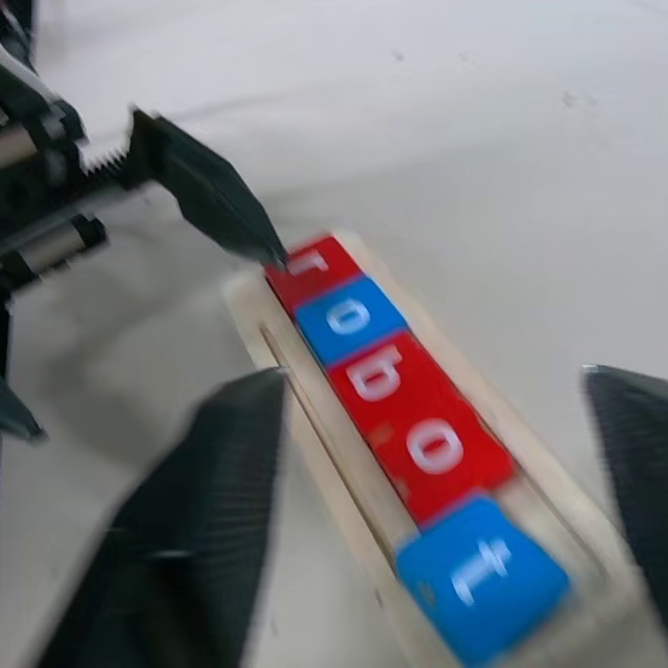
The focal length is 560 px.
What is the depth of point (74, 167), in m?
0.199
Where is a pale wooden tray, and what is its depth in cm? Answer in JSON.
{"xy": [542, 501], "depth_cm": 14.6}
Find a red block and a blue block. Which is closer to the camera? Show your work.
Red block: pixel (321, 266), depth: about 21.0 cm
Blue block: pixel (476, 574), depth: about 12.6 cm
Comparison: 12.6 < 21.0
Closer: blue block
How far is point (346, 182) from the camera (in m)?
0.264
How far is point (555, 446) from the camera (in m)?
0.161
